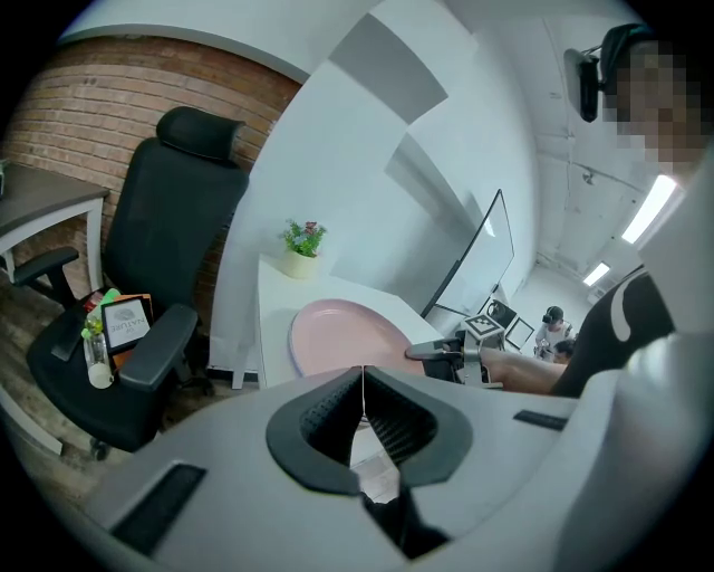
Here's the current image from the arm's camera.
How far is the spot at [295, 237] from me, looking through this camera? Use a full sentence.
In camera coordinates, the spot at [295, 237] has a depth of 0.472 m.
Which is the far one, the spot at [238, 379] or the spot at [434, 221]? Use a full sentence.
Of the two, the spot at [238, 379] and the spot at [434, 221], the farther is the spot at [434, 221].
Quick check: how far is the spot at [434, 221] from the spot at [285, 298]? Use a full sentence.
Measured point to point, the spot at [434, 221] and the spot at [285, 298] are 1.152 m apart.
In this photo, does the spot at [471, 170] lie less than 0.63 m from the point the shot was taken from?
no
